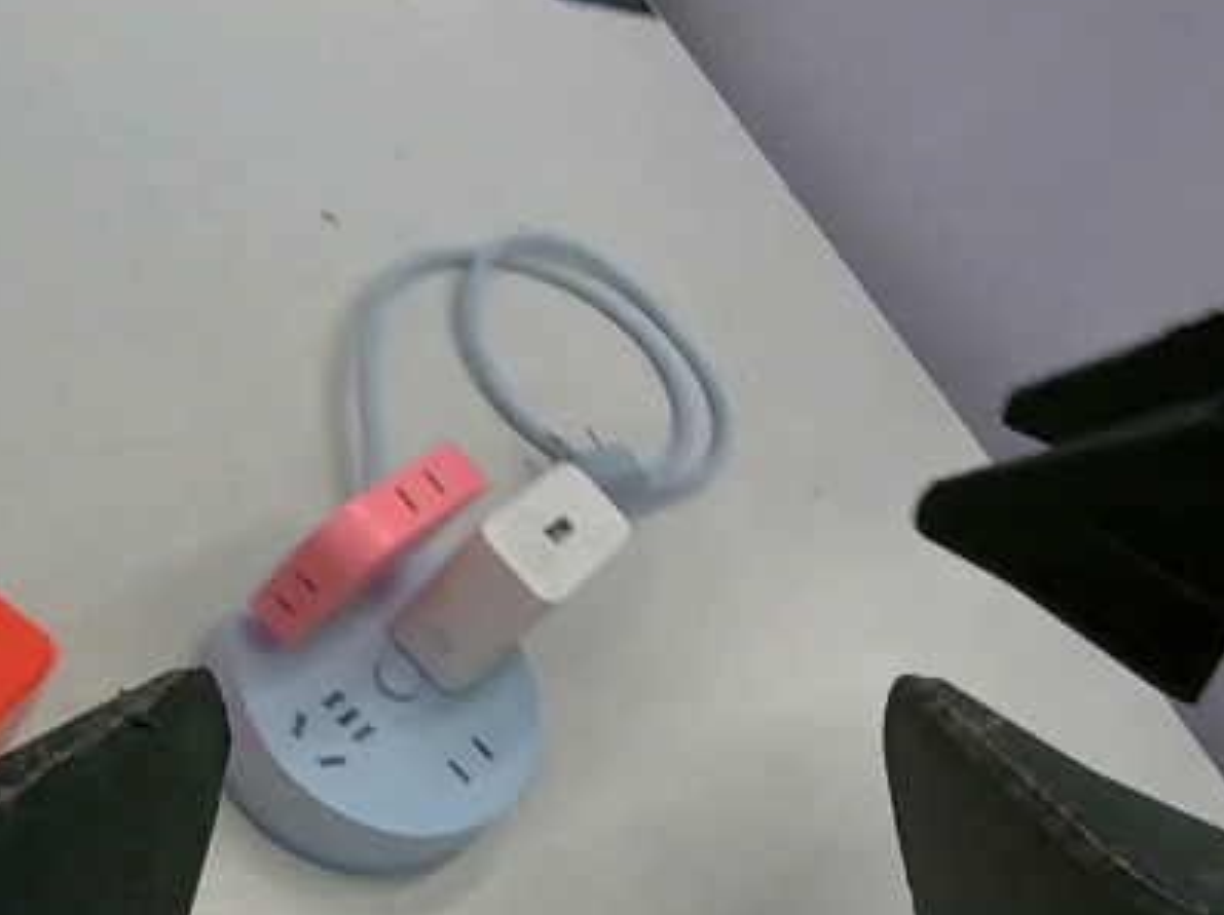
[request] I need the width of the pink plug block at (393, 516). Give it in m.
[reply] 0.019 m.
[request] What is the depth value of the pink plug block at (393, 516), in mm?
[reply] 316 mm.
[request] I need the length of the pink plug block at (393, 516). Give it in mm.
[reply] 73 mm.
